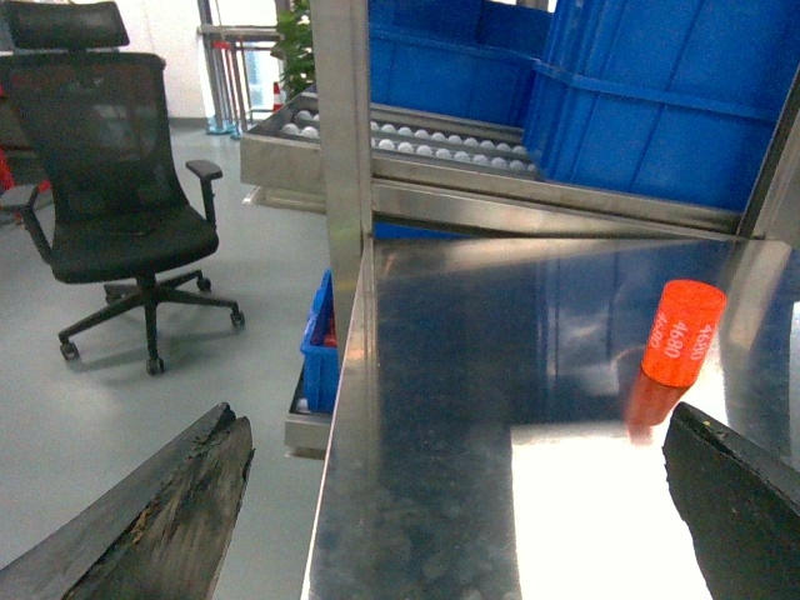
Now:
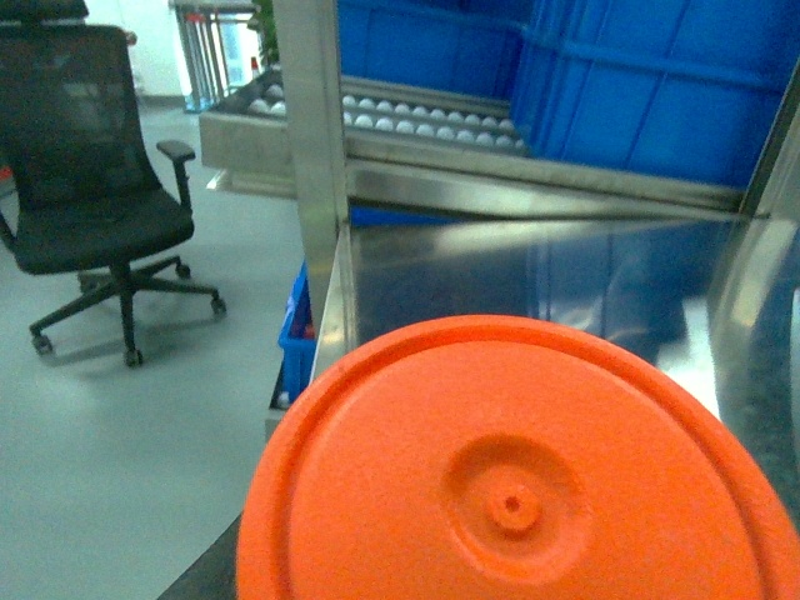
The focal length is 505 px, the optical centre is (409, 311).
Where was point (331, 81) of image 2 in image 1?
[362, 108]
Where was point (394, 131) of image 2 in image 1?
[414, 154]
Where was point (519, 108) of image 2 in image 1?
[531, 134]
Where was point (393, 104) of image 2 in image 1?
[413, 129]
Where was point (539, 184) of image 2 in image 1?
[549, 204]
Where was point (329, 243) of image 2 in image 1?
[354, 254]
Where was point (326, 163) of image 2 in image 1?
[354, 181]
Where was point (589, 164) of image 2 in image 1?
[596, 187]
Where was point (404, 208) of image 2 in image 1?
[423, 224]
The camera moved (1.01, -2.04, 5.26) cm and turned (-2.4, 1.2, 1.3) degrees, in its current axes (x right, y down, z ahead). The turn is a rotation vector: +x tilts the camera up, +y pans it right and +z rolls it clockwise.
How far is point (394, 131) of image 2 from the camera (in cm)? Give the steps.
In image 1: (414, 154)
Lens distortion: small
With the camera's turn undone = (414, 154) rotated by (2.4, -1.2, -1.3) degrees = (400, 131)
Parallax in x = 400 - 394 = 6 px, too small to triangulate
Depth by eye ≈ 86.9 cm
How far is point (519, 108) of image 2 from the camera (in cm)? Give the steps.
In image 1: (531, 134)
Lens distortion: small
With the camera's turn undone = (531, 134) rotated by (2.4, -1.2, -1.3) degrees = (517, 108)
Parallax in x = 517 - 519 = -2 px, too small to triangulate
Depth by eye ≈ 91.9 cm
